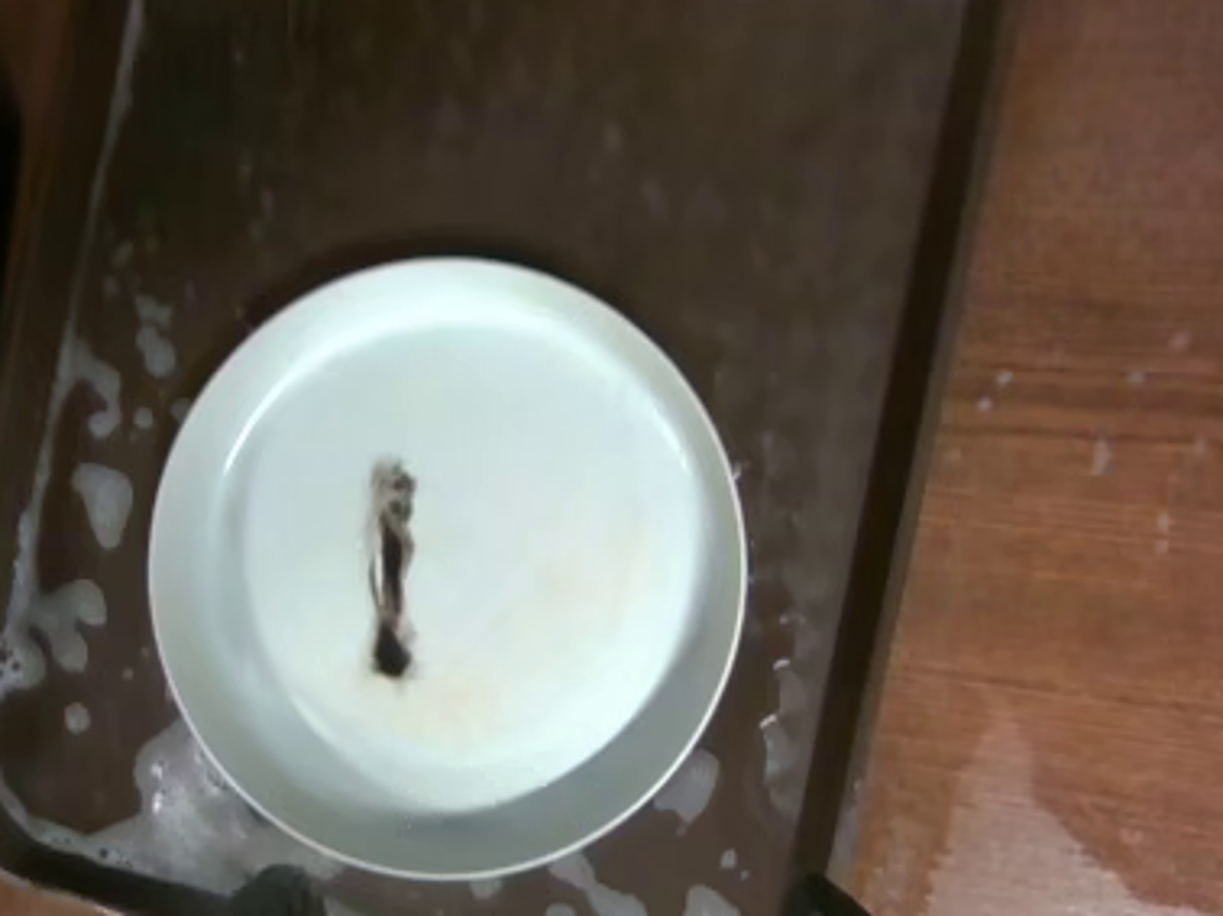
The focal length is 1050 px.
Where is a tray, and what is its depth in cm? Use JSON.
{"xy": [681, 131], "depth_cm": 33.2}
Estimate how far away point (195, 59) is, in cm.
36.6
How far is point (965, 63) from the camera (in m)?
0.316
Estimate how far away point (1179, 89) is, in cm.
30.5
